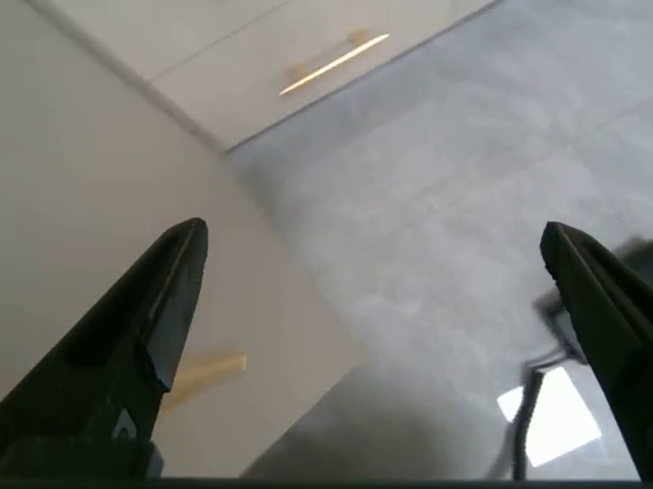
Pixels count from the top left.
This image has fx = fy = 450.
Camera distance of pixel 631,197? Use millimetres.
714 millimetres

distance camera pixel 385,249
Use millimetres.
768 millimetres

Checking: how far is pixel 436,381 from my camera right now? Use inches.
27.5 inches

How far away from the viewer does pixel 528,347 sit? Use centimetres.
69.3 centimetres

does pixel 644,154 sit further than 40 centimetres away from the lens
yes

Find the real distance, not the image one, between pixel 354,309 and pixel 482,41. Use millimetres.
533 millimetres

